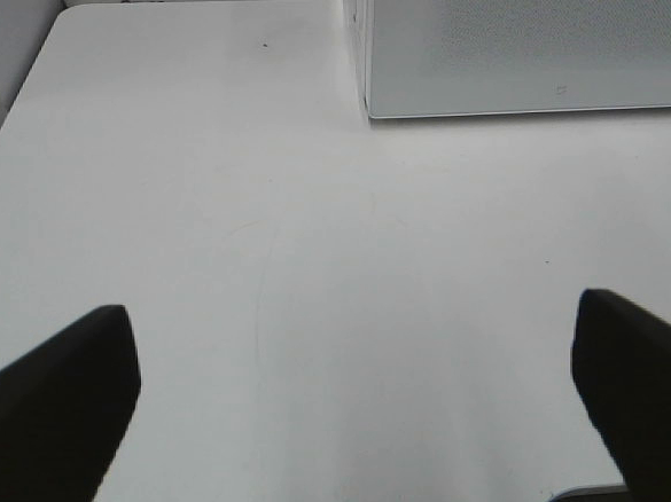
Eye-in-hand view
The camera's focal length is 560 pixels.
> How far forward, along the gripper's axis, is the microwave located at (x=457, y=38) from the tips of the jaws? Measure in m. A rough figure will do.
0.40 m
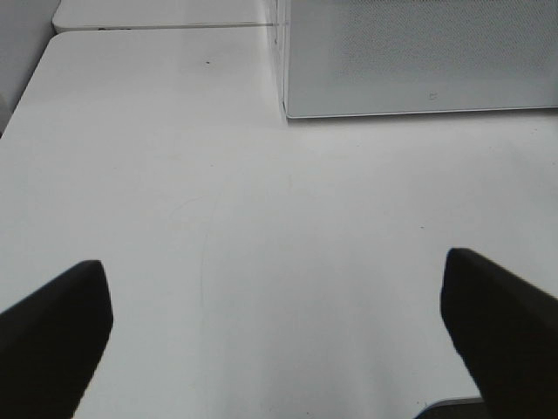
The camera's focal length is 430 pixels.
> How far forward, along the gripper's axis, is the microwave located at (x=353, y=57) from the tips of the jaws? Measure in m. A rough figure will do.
0.39 m
